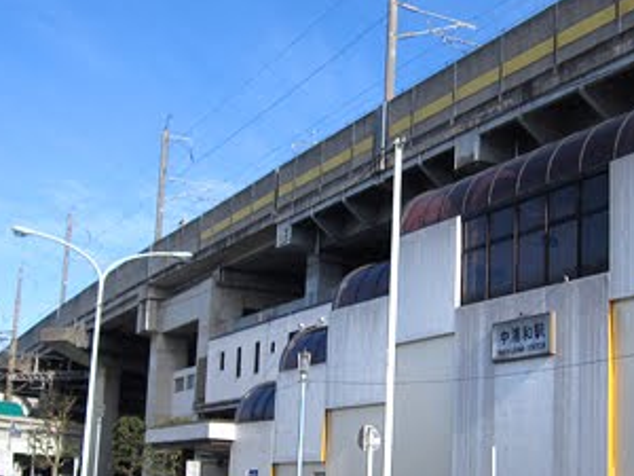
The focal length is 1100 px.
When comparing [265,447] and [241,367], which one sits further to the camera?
[241,367]

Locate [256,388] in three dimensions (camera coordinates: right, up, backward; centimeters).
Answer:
(-250, -627, -4561)

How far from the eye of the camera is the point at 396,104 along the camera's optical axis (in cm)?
4594

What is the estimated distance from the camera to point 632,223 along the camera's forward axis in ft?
79.2

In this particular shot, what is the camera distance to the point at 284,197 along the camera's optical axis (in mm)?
54387

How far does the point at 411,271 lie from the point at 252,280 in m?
32.5

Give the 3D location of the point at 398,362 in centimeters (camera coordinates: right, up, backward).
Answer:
(237, -363, -3166)

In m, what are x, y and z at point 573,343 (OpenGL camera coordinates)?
(5.94, -2.44, -25.07)

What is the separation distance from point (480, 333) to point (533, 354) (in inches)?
92.1

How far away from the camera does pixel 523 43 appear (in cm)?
3849

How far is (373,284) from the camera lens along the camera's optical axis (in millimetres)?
35239

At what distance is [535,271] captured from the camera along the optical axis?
88.8ft

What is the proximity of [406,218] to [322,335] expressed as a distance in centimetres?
912

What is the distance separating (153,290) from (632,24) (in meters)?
42.8

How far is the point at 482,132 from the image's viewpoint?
127 feet

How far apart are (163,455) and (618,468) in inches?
1516

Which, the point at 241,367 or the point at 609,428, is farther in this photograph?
the point at 241,367

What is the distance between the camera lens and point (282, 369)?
138 ft

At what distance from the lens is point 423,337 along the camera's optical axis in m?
30.5

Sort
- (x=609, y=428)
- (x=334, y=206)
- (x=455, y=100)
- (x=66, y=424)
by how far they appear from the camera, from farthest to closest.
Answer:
(x=66, y=424)
(x=334, y=206)
(x=455, y=100)
(x=609, y=428)

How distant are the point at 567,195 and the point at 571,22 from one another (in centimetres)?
1156

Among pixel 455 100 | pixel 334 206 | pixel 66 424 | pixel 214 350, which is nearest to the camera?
pixel 455 100

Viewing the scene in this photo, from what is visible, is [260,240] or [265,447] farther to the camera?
[260,240]
